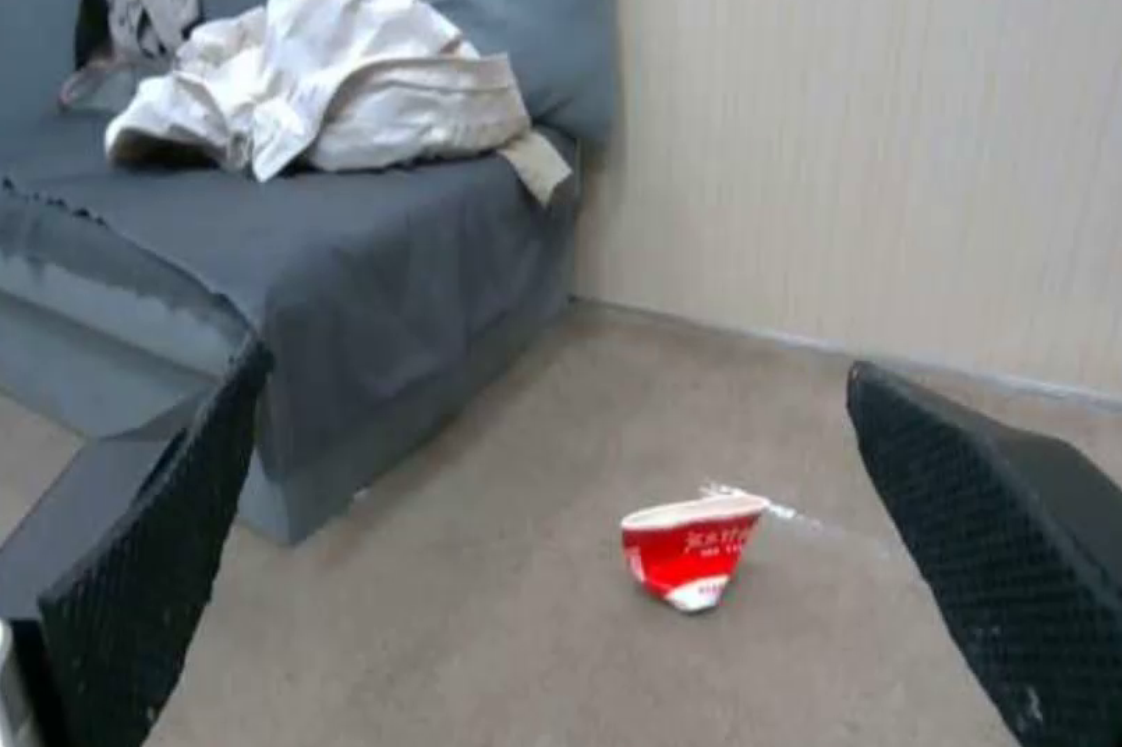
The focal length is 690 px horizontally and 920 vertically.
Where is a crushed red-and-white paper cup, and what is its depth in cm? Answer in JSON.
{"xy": [690, 548], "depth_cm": 72.0}
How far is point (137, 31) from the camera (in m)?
1.53
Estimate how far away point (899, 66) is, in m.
1.01
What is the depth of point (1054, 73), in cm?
92.2
